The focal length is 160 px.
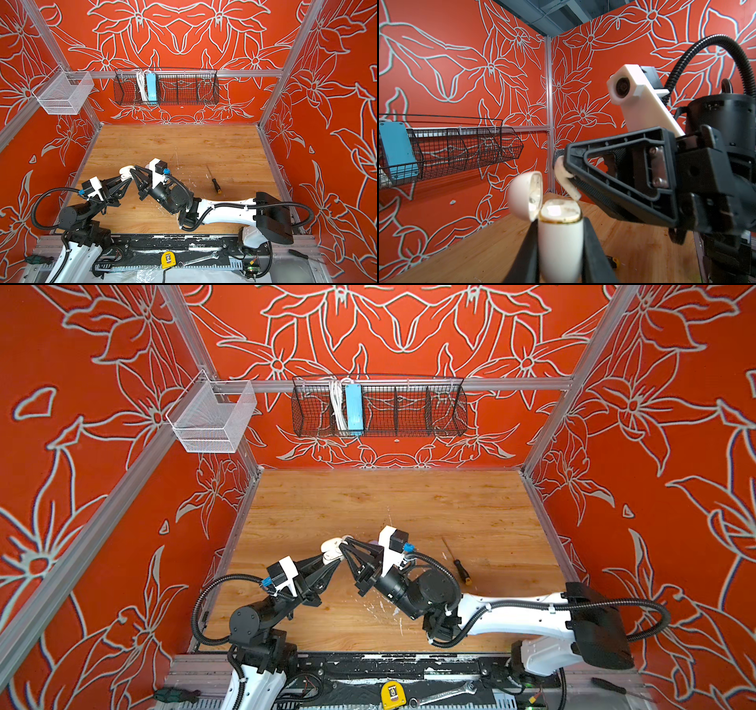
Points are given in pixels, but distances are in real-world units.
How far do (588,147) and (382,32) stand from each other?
0.683 m

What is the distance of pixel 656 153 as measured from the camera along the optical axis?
12.1cm

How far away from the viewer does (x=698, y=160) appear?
0.110 metres

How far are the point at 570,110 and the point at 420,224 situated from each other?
0.818 m

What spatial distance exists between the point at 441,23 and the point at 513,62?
0.320 m

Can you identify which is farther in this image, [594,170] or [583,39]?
[583,39]

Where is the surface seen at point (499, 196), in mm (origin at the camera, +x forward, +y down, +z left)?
(761, 249, 335)

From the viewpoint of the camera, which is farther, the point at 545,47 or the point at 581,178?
the point at 545,47

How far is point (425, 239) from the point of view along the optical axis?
525 mm

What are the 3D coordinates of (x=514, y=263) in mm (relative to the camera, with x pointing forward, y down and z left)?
(64, 46, 22)

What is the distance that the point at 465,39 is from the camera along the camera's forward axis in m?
0.595

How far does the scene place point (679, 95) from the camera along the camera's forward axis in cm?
68.9

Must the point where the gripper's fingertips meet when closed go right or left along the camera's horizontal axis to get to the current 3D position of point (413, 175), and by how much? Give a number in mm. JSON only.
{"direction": "left", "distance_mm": 382}

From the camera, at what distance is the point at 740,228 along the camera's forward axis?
0.318ft

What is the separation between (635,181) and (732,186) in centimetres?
5.3

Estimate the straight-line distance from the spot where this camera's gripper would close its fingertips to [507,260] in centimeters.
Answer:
54.2

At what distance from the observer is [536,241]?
7.7cm

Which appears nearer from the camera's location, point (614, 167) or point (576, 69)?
point (614, 167)

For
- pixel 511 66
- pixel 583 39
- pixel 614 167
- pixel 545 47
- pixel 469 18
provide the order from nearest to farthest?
pixel 614 167 → pixel 469 18 → pixel 511 66 → pixel 583 39 → pixel 545 47

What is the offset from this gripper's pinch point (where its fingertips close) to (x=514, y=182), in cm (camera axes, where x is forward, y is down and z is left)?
(-1.3, -2.8, 2.2)

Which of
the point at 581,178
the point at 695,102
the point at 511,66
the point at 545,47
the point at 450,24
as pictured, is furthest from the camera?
the point at 545,47

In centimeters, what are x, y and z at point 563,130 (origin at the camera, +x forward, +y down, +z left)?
(101.7, -6.5, 3.2)

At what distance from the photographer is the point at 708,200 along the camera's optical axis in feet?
0.350

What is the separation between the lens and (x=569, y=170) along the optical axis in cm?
10.4

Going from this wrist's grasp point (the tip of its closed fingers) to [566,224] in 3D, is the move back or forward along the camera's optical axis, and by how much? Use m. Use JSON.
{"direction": "back", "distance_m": 0.026}

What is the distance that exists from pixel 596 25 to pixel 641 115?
0.881 m

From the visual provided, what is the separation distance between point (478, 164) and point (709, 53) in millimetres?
963
